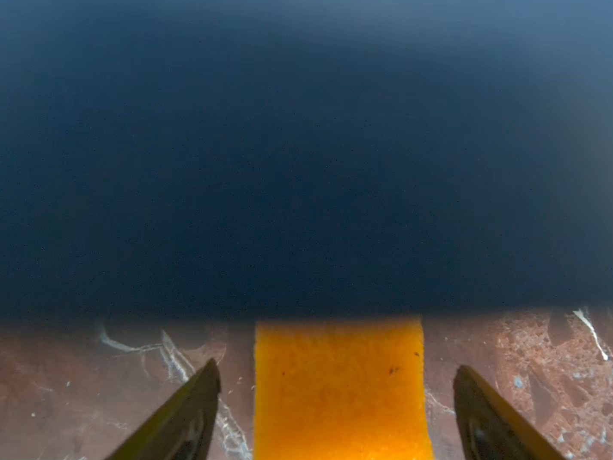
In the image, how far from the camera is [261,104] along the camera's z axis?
0.167 m

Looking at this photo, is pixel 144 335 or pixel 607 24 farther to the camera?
pixel 607 24

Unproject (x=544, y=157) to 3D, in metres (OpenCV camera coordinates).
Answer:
(0.144, -0.041, 0.158)

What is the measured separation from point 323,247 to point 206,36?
0.441ft

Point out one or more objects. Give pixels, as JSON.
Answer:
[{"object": "orange sponge", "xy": [339, 399]}]

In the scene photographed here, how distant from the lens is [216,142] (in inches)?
6.45

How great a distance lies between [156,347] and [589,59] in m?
0.302

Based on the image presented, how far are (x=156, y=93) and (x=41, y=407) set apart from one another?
0.151 m

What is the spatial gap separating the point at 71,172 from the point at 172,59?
0.255ft

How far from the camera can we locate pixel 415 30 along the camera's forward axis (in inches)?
6.80

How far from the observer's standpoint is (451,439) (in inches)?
5.38

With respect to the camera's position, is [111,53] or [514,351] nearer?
[514,351]

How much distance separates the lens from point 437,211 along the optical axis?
0.508 ft

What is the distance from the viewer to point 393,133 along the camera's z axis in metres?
0.163

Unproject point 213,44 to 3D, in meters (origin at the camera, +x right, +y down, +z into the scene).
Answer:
(-0.054, -0.101, 0.172)

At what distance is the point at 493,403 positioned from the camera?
0.071m

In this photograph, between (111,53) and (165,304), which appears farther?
(111,53)

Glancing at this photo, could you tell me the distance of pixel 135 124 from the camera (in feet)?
0.545
